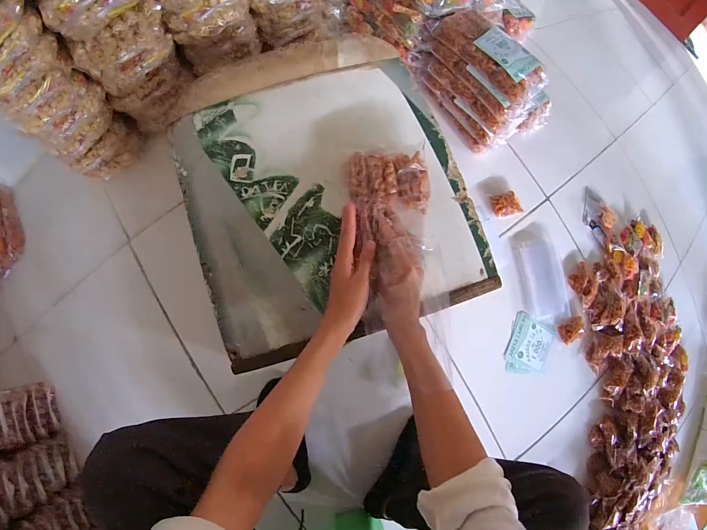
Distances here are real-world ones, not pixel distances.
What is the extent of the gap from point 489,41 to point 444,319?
0.505 metres

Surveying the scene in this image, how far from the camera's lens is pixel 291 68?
48.8cm

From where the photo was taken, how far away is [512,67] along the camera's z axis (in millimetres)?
499

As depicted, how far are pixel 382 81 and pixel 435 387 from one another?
44.0 cm

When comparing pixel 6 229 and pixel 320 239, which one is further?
pixel 6 229

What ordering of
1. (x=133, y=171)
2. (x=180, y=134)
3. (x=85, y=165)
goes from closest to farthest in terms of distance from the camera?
1. (x=180, y=134)
2. (x=85, y=165)
3. (x=133, y=171)

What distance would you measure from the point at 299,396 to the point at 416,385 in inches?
5.26

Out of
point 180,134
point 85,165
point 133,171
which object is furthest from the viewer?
point 133,171

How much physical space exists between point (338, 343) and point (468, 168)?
0.515m

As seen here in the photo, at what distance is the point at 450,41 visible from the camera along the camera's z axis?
1.749ft

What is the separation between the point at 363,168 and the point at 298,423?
31.5 centimetres

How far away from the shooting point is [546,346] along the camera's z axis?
654 millimetres

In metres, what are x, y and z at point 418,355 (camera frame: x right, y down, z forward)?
(0.077, 0.102, 0.408)

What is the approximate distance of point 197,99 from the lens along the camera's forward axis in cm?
46.6

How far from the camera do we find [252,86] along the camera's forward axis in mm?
490

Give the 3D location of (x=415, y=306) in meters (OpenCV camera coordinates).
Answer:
(0.074, 0.048, 0.427)

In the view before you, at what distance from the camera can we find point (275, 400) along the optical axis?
338mm

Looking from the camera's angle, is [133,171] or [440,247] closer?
[440,247]

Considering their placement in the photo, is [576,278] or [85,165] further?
[576,278]

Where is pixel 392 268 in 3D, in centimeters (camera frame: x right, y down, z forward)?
(4.6, 0.4, 43.0)

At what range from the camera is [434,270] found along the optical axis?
0.481 metres

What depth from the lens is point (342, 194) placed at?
49.4 centimetres

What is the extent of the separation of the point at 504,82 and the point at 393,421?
625 mm
